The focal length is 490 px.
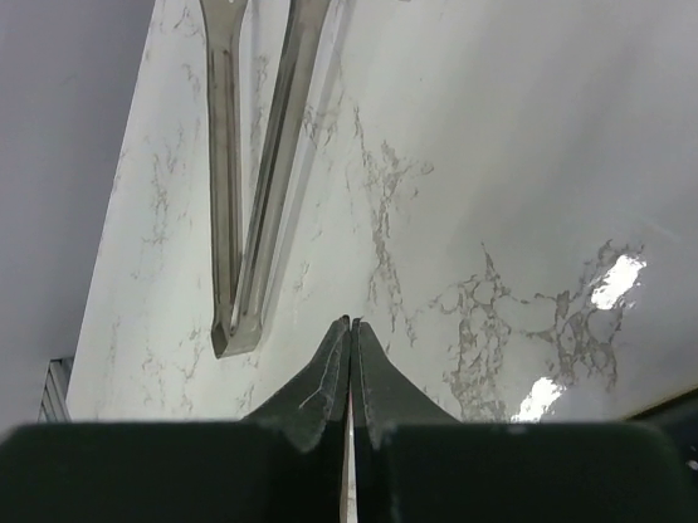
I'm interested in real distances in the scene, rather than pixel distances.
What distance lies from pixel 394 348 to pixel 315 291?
0.201ft

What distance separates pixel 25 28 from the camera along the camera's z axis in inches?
17.16

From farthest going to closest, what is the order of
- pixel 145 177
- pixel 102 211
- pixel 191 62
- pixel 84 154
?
1. pixel 102 211
2. pixel 84 154
3. pixel 145 177
4. pixel 191 62

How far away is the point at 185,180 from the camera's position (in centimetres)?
37.7

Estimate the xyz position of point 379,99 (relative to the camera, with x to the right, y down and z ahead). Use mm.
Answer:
(14, -77, 234)

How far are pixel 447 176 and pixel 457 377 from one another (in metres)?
0.083

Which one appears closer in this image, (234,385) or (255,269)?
(255,269)

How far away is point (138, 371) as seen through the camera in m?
0.437

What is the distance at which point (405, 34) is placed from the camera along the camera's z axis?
223 millimetres

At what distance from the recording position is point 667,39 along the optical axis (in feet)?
0.486

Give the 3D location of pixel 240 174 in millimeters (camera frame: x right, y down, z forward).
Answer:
(-68, -55, 311)

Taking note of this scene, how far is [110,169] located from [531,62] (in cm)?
49.3

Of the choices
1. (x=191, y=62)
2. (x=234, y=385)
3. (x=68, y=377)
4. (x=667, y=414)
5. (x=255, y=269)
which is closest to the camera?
(x=667, y=414)

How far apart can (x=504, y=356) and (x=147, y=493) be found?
17.1 cm

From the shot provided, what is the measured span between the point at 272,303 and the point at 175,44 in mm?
240

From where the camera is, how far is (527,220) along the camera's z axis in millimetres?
180

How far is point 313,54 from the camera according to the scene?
0.831 ft

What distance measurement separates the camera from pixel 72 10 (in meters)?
0.447

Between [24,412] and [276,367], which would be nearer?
[276,367]

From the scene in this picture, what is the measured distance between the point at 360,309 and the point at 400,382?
14.6cm

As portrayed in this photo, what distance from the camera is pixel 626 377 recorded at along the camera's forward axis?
154 mm

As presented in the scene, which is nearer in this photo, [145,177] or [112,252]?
[145,177]

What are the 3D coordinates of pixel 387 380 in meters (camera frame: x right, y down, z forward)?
(0.008, 0.023, 0.096)
